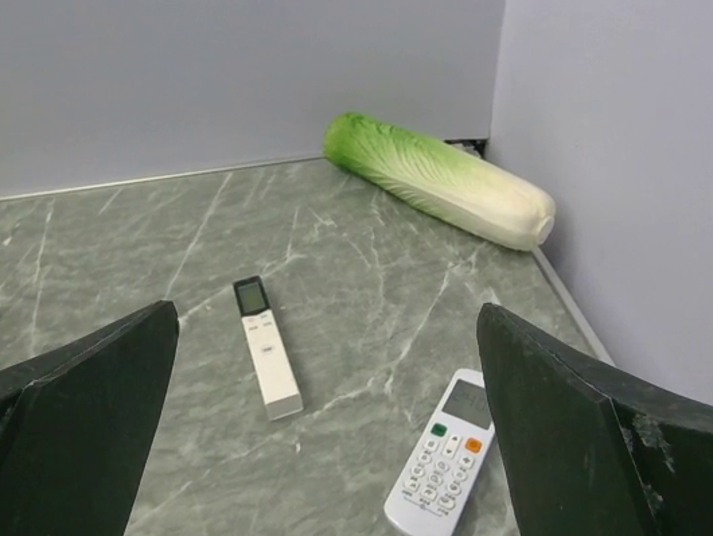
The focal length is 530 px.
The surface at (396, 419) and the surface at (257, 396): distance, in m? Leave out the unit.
0.119
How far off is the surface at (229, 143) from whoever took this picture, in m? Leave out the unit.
0.726
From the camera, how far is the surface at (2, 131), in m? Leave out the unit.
0.669
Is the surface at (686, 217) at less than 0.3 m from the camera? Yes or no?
No
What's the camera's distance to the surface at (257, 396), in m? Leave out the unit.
0.454
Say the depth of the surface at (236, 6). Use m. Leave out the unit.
0.608
